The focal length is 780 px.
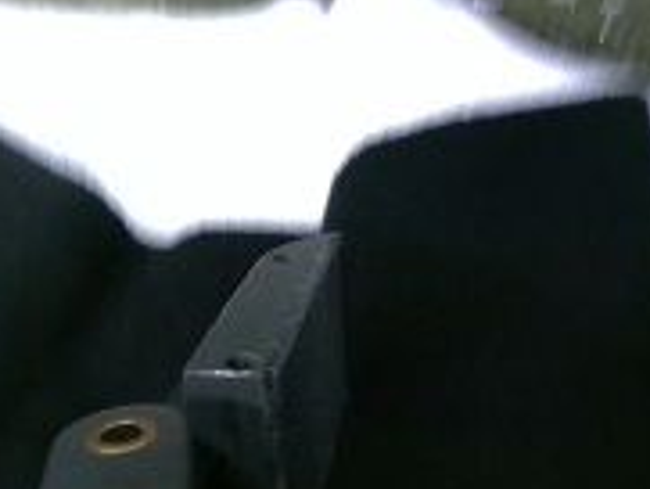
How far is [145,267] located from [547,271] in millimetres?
77

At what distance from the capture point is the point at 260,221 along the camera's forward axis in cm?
15.5

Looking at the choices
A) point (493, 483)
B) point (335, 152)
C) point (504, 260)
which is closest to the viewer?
point (493, 483)

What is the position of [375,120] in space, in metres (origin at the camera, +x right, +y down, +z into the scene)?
(0.011, -0.025, 0.161)

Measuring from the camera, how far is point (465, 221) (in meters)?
0.139

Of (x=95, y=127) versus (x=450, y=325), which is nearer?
(x=450, y=325)

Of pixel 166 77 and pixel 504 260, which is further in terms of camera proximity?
pixel 166 77

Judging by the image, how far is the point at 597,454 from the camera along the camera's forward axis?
0.104 m

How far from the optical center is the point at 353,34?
17.4 cm

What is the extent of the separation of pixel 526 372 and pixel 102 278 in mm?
85

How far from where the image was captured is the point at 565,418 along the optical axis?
10.9cm

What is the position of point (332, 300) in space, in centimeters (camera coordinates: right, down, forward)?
(0.1, 0.7, 9.7)

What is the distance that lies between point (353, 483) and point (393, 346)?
24 mm

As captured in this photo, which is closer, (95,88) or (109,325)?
(109,325)

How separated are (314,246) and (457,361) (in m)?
0.034

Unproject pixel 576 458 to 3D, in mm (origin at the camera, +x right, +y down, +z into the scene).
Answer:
(35, 30, 105)

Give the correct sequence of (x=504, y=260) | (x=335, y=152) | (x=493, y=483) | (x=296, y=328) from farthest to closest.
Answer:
(x=335, y=152)
(x=504, y=260)
(x=493, y=483)
(x=296, y=328)

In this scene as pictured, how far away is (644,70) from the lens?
5.91 inches

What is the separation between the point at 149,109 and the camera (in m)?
0.181

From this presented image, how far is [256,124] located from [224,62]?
0.066ft

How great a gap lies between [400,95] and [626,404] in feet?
0.268

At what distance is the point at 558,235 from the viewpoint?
131 millimetres

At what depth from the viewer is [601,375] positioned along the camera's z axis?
112 mm
